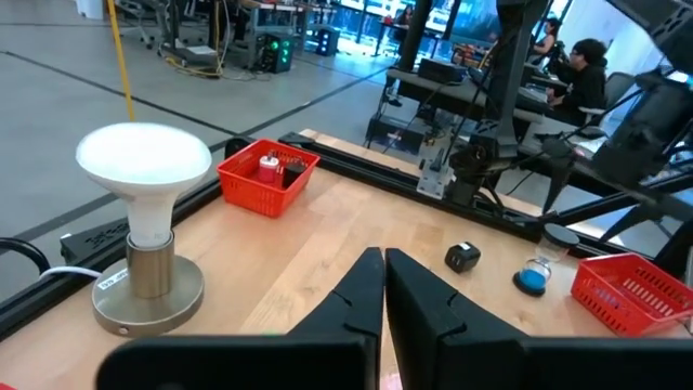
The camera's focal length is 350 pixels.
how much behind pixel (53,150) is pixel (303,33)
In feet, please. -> 10.4
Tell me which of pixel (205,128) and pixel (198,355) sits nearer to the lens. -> pixel (198,355)
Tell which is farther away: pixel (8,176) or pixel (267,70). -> pixel (267,70)
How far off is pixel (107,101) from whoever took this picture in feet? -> 9.4
